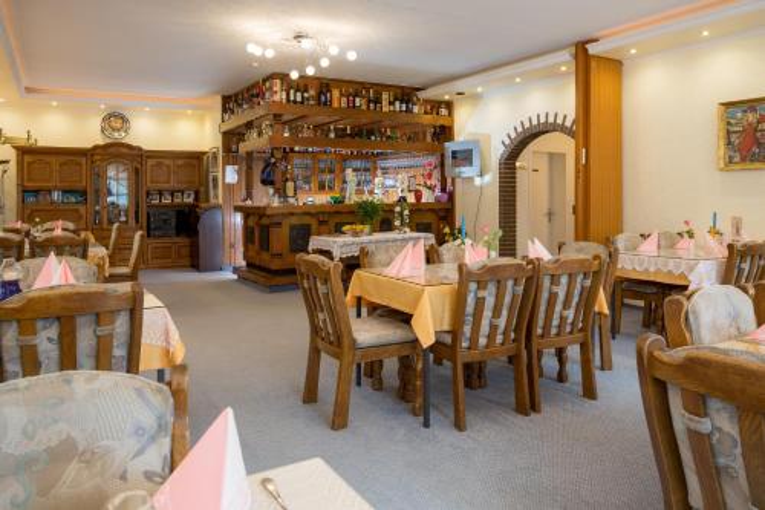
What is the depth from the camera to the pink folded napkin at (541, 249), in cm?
452.0
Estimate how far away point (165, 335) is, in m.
2.938
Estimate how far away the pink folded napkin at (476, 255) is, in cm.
462.1
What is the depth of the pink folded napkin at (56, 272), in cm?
319.9
